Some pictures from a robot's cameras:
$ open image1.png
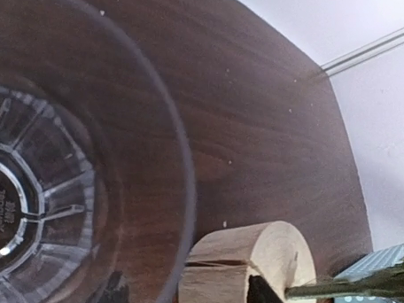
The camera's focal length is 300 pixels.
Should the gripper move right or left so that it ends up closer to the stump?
right
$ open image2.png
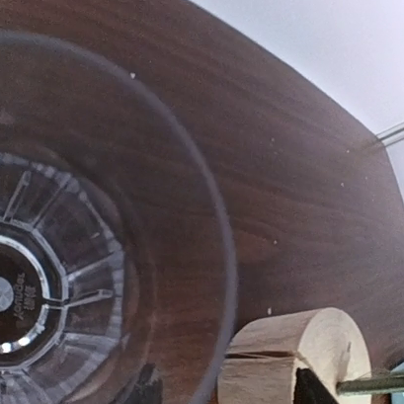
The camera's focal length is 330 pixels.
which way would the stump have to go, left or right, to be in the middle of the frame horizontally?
left
